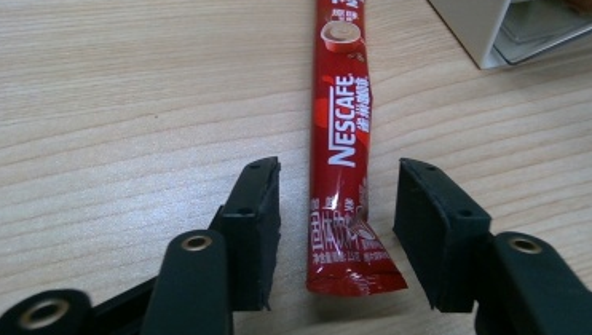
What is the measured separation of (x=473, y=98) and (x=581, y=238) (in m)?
0.06

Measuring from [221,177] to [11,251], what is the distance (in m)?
0.06

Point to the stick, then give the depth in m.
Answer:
(339, 136), 0.109 m

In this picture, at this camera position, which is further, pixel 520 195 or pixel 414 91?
pixel 414 91

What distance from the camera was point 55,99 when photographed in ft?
0.42

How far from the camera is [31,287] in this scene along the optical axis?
96 millimetres

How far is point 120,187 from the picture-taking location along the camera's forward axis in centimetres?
11.2

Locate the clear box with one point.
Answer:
(517,24)

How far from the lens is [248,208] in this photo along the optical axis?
71 mm

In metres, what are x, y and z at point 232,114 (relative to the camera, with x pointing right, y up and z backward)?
(-0.024, 0.020, -0.128)

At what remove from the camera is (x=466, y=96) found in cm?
13.9

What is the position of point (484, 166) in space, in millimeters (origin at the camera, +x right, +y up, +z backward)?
(68, 0, -123)

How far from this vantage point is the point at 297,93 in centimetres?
13.5

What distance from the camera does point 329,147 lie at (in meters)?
0.11

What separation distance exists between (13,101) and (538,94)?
0.20m

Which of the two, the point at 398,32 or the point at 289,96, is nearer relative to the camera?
the point at 289,96

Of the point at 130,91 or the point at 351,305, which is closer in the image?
the point at 351,305

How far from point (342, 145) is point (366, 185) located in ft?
0.05

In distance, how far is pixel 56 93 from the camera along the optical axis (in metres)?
0.13
